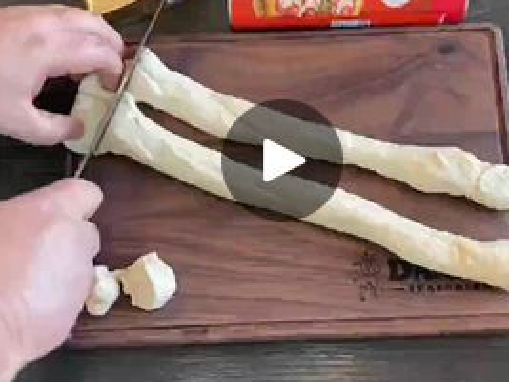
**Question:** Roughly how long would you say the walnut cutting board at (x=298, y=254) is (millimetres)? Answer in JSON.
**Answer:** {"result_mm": 375}

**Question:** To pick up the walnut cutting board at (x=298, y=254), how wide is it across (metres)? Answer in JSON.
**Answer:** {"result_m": 0.253}

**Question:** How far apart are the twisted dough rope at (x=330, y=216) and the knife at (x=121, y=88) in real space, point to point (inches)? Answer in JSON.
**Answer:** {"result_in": 7.5}

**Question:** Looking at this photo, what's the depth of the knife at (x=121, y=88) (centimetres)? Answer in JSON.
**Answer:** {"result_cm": 135.6}

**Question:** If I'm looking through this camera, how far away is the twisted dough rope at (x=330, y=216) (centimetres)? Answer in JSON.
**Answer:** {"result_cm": 132.1}

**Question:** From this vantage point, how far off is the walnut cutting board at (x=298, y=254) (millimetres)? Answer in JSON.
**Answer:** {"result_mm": 1325}

